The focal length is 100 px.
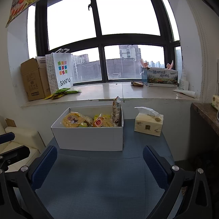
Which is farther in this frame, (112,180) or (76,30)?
(76,30)

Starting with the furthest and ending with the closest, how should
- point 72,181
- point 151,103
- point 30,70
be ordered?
point 30,70 → point 151,103 → point 72,181

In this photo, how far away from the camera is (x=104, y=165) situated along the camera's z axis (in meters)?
0.331

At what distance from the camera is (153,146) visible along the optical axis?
1.296 ft

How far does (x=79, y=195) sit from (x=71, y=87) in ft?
3.487

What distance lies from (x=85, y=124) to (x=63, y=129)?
107 mm

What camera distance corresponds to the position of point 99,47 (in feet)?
3.115

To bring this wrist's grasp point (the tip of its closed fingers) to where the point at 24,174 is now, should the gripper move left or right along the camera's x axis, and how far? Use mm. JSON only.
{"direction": "left", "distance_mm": 53}

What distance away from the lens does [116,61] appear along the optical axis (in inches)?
40.38

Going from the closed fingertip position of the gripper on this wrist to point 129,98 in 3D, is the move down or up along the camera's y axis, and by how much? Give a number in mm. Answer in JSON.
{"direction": "up", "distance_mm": 107}

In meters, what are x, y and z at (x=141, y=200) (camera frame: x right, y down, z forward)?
(0.101, 0.254, 0.198)

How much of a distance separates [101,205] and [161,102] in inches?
22.74

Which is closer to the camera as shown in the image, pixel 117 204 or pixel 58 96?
pixel 117 204

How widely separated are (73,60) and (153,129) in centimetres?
108.6

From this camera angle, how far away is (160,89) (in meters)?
0.742

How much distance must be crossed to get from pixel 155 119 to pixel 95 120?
283mm

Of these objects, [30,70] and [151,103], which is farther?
[30,70]

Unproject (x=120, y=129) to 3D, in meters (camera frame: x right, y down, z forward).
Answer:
(0.038, 0.069, 0.349)

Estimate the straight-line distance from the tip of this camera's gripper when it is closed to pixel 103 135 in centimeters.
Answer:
24.0

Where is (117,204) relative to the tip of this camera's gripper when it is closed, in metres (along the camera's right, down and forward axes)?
(0.044, 0.216, 0.069)

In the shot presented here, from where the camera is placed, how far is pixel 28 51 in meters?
0.711

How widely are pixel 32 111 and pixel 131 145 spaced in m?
0.806

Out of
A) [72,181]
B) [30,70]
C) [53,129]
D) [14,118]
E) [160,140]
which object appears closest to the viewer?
[72,181]

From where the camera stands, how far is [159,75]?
0.769 meters

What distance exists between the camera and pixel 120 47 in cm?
95.3

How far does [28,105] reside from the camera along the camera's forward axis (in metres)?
0.678

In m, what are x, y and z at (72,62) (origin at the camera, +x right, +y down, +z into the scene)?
(-0.413, -0.559, 1.065)
